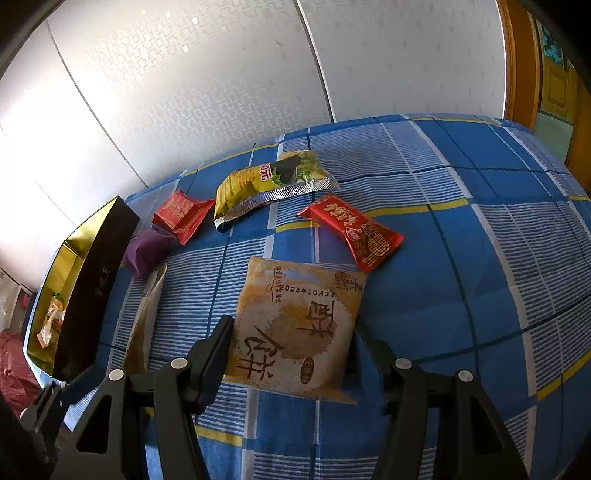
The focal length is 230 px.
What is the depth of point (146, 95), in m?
0.246
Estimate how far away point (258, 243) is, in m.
0.184
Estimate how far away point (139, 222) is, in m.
0.296
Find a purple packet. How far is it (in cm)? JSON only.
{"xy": [148, 249], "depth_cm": 20.0}
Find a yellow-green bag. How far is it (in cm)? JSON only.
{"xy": [266, 181], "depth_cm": 18.6}
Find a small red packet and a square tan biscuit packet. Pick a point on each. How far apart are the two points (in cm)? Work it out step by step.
Small red packet: at (355, 233), depth ≈ 14.2 cm
Square tan biscuit packet: at (296, 325), depth ≈ 10.4 cm
Offset in the image plane ≈ 6.2 cm
Depth offset = 14.2 - 10.4 = 3.8 cm
Total distance = sqrt(offset in the image plane^2 + depth offset^2) = sqrt(6.2^2 + 3.8^2) = 7.3 cm
